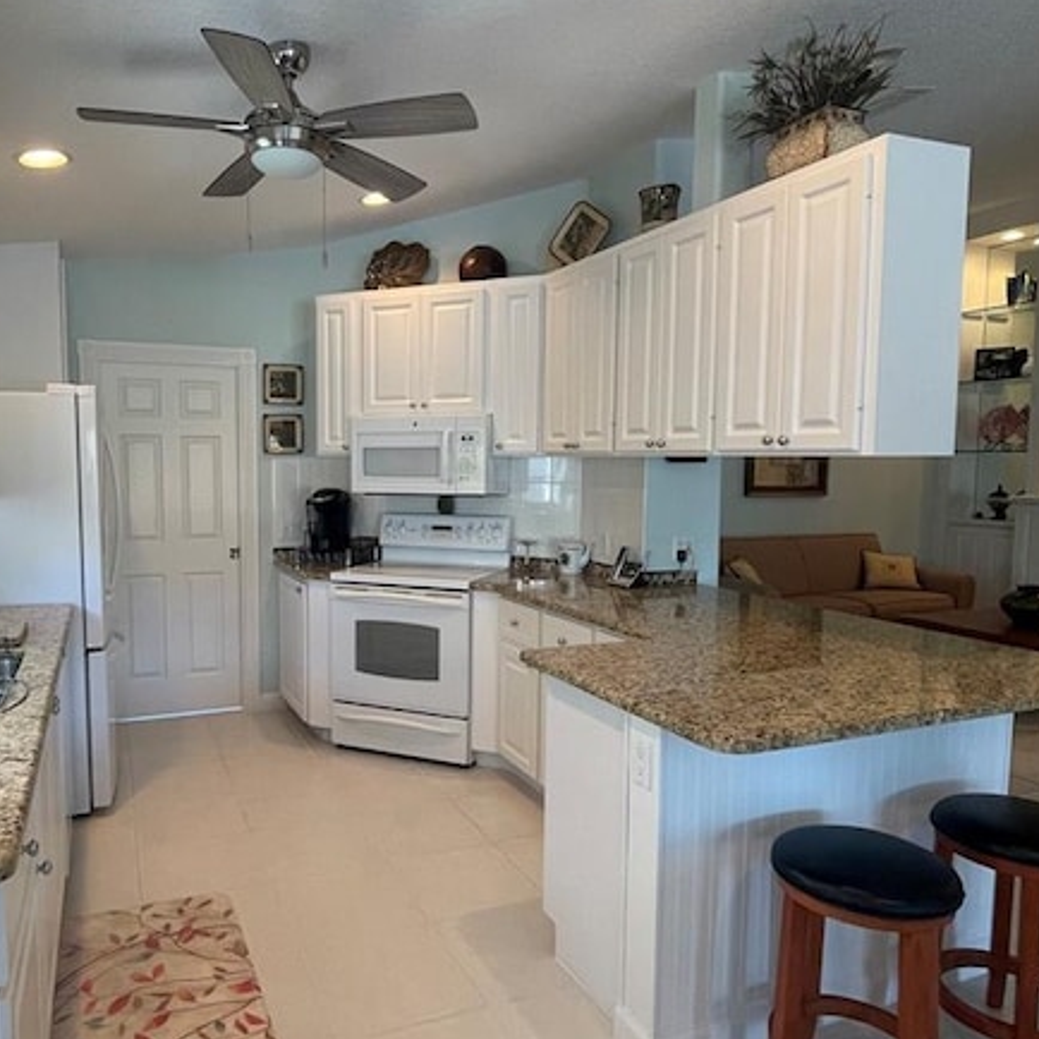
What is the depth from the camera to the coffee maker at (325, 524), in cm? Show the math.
Edge pixels: (328, 488), (328, 559)
Real span across the line of sight ≈ 40.7 cm
Apparent span = 559 − 488 = 71 px
Focal length ≈ 830 px
Depth = focal length × real span ÷ apparent span = 830 × 40.7 ÷ 71 = 475.8 cm
